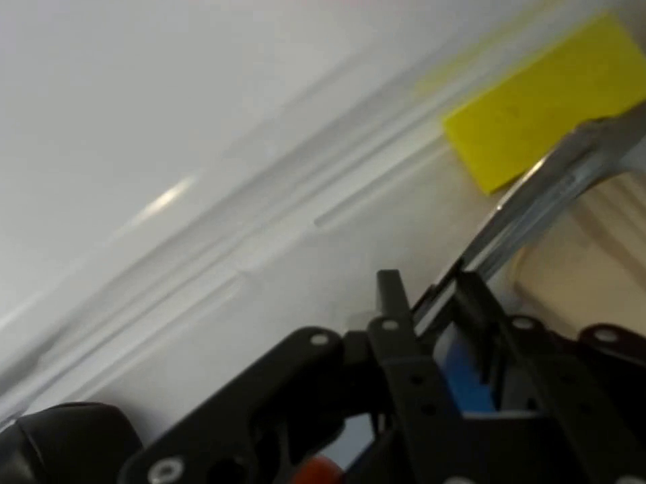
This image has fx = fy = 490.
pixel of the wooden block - column 638, row 261
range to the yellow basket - can't see any yellow basket
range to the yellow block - 5.9 in
